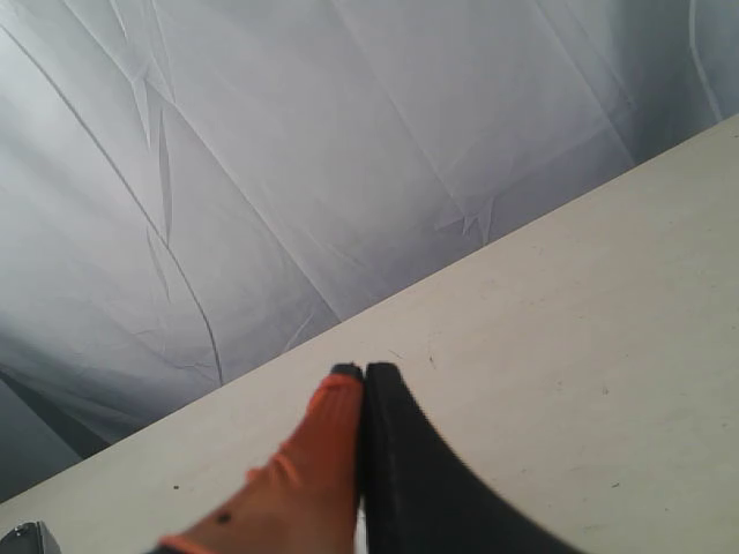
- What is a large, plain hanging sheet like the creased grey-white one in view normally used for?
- Screening off the background
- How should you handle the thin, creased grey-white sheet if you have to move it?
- Pinch it gently and move it slowly so that it doesn't tear or get pulled down.
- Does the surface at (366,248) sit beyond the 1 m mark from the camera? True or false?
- False
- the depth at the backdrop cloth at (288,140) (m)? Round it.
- About 0.78 m
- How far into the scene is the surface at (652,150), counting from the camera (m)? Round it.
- About 0.76 m
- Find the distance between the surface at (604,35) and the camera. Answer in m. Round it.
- About 0.70 m
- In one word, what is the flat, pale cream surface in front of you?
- Table
